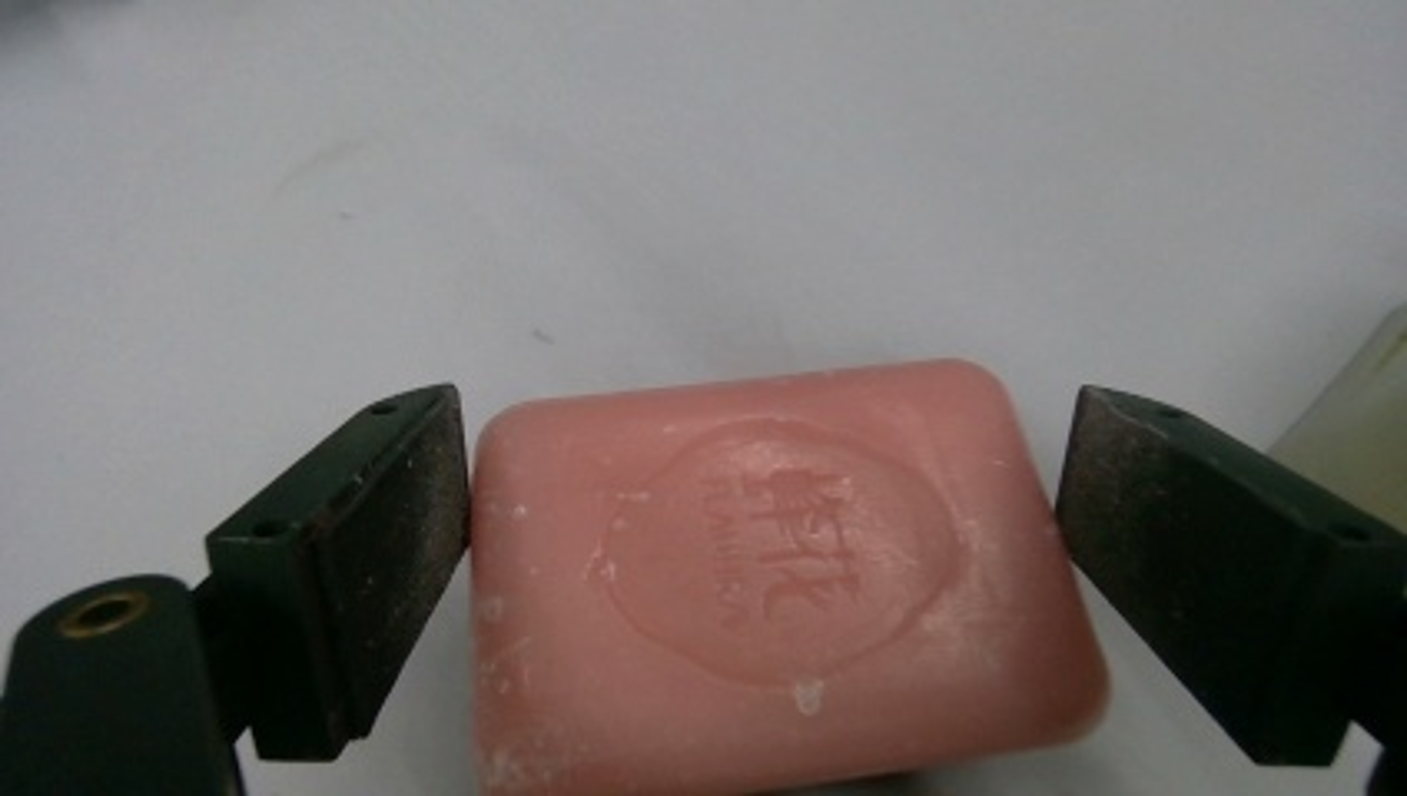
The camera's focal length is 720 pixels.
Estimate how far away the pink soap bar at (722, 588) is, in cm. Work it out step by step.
Real span: about 6.6 cm
Opposite edges: (477, 613), (1061, 554)
Span in pixels = sqrt((1061 - 477)^2 + (613 - 554)^2) = 587 px
Depth = focal length * real span / span in pixels = 720 * 6.6 / 587 = 8.1 cm
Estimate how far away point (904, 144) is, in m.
0.17
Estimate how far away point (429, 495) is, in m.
0.08
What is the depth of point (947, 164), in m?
0.16
